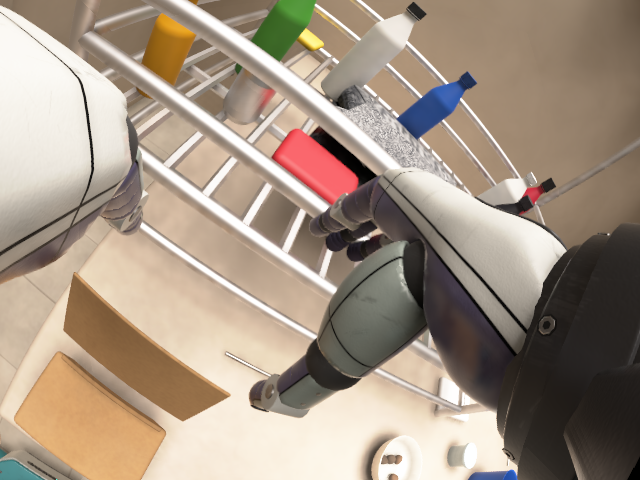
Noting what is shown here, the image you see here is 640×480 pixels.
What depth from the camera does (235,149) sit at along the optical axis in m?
0.25

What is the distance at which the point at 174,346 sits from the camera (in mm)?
433

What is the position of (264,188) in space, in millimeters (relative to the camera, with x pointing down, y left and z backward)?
(-63, 68, -370)

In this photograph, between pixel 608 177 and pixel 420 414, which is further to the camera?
pixel 608 177

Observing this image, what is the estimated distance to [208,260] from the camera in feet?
1.76

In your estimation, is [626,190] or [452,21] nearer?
[452,21]

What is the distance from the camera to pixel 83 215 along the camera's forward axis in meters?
0.04

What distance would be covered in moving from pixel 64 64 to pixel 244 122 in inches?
14.98

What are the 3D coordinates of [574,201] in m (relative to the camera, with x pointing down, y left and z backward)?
(-0.216, -1.427, -1.294)

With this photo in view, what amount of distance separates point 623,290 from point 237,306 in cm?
55.3

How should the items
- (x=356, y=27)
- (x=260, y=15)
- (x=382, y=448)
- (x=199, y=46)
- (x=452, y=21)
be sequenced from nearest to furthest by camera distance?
(x=382, y=448) < (x=260, y=15) < (x=452, y=21) < (x=356, y=27) < (x=199, y=46)

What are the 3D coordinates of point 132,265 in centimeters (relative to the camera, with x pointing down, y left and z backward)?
(4.2, 31.2, -44.3)

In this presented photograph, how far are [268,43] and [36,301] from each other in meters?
1.15

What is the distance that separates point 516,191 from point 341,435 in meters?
0.69

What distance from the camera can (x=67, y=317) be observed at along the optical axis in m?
0.20

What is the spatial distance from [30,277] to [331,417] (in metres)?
1.14

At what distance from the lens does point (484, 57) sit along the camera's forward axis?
0.99 meters

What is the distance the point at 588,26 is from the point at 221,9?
1.64m

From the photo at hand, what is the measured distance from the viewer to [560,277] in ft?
0.14

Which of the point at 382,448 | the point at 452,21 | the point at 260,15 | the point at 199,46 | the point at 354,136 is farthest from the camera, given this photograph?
the point at 199,46

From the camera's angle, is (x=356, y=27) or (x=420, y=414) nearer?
(x=420, y=414)

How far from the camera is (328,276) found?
0.70 meters

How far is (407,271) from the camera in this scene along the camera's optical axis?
0.08 meters
